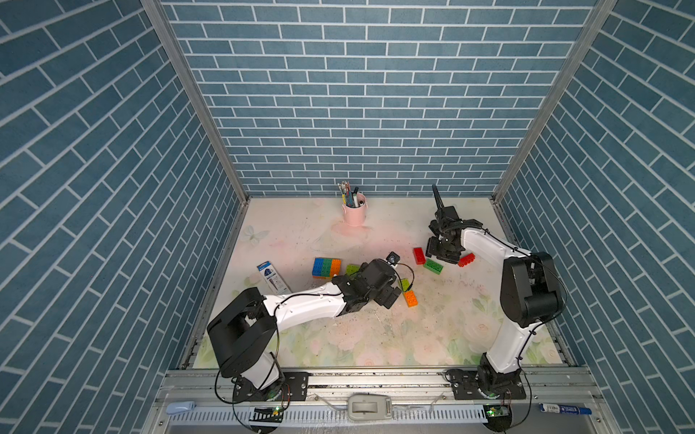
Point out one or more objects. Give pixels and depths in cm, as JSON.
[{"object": "dark green lego brick", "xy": [327, 263], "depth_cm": 96.9}, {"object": "pink pen cup", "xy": [355, 216], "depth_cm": 107.7}, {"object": "pens in cup", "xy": [349, 198], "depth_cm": 103.6}, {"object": "white blue small box", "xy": [273, 278], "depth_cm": 95.3}]
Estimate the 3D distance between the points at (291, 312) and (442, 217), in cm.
51.4
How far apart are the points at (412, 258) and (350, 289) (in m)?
0.479
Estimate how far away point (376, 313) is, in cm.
89.3
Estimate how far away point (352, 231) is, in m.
1.103
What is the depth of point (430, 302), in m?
0.921
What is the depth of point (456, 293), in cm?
95.0
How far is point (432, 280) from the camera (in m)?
0.974
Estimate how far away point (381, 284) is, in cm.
65.9
